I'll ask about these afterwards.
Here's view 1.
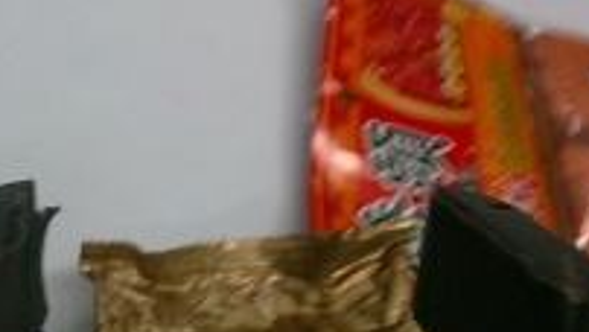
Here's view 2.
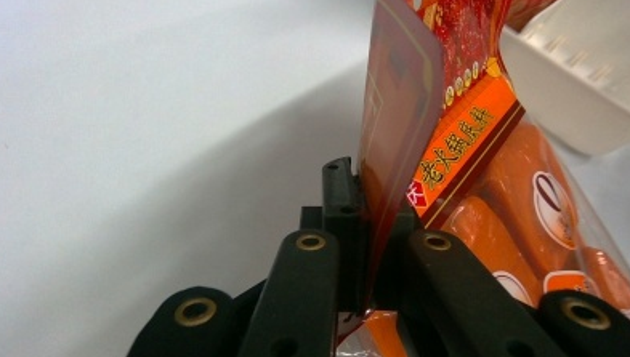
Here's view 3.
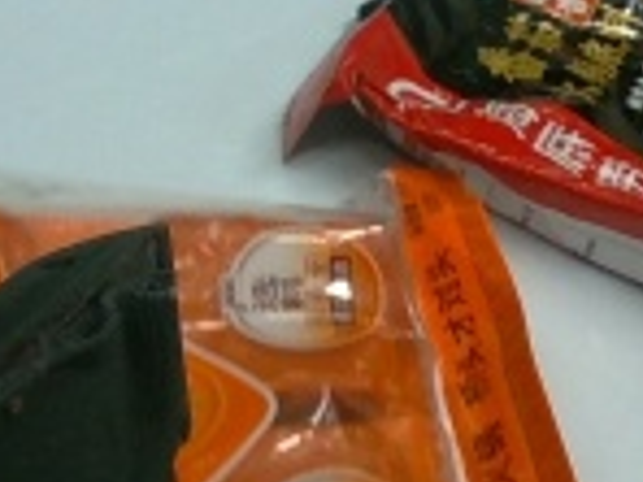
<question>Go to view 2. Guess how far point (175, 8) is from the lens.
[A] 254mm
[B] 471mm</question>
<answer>[A] 254mm</answer>
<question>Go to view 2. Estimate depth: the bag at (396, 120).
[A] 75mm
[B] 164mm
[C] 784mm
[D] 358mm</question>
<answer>[A] 75mm</answer>
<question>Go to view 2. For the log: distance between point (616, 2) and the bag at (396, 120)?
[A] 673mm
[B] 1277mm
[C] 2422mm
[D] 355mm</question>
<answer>[D] 355mm</answer>
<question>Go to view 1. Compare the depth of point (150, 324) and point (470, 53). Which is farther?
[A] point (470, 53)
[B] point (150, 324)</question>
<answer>[A] point (470, 53)</answer>
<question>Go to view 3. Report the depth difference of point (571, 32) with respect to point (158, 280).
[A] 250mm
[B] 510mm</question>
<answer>[A] 250mm</answer>
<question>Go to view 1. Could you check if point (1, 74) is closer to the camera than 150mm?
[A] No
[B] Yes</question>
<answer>[A] No</answer>
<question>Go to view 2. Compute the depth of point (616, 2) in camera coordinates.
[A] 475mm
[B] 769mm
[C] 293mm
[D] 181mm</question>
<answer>[C] 293mm</answer>
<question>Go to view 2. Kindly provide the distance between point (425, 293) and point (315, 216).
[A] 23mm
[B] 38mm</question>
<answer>[B] 38mm</answer>
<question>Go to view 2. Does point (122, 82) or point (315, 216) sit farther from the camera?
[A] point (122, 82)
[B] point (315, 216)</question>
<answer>[A] point (122, 82)</answer>
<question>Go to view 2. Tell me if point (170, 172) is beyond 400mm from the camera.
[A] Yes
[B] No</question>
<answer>[B] No</answer>
